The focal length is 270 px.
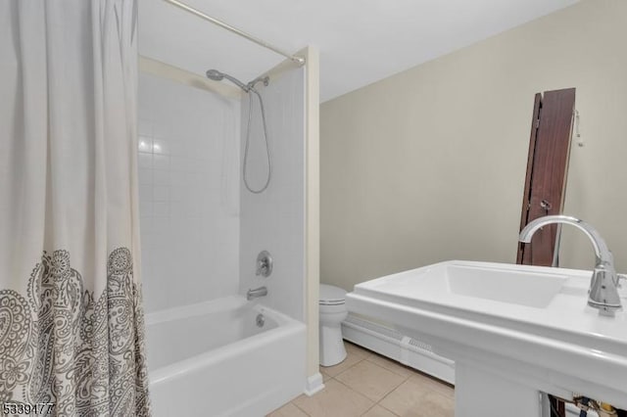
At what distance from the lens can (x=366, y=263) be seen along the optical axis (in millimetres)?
2137

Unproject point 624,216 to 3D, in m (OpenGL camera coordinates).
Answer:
(1.35, -0.04, -1.16)

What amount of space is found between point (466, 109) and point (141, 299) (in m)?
1.91

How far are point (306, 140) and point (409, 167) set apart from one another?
30.8 inches

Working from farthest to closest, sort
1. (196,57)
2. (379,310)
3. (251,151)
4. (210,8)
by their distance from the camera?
1. (251,151)
2. (196,57)
3. (210,8)
4. (379,310)

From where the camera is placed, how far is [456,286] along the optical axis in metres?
1.13

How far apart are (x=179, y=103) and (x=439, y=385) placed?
2.52 metres

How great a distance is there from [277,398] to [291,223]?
0.96 m

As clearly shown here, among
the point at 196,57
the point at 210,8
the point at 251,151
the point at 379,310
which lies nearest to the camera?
the point at 379,310

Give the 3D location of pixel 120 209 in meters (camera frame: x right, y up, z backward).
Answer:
(-0.62, 0.00, -0.87)

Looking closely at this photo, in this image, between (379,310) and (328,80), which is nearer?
(379,310)

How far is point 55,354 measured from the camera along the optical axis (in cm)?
74

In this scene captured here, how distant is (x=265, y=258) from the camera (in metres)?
1.88

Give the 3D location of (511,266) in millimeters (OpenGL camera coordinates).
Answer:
(834, -245, -1129)

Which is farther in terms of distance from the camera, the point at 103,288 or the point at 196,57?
the point at 196,57

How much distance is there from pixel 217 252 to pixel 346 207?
43.8 inches

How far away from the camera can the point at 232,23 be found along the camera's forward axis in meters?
1.49

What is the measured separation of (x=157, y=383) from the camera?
41.8 inches

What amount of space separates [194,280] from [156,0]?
5.52 feet

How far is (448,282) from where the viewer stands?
1.13m

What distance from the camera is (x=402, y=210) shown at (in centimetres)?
192

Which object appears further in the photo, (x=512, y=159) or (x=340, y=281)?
(x=340, y=281)

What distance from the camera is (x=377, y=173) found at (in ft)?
6.80
